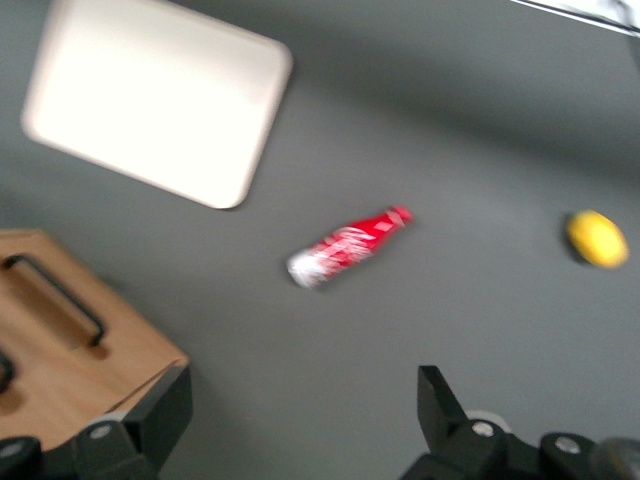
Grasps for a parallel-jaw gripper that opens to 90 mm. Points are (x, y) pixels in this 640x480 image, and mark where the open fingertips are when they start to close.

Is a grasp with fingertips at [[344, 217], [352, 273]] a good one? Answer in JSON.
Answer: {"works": true}

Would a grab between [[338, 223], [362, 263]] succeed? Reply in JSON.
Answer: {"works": true}

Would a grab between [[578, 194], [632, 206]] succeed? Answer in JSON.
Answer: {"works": false, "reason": "misses"}

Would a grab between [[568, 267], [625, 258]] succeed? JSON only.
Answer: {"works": false, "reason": "slips"}

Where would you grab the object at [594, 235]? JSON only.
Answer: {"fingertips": [[574, 257], [612, 218]]}

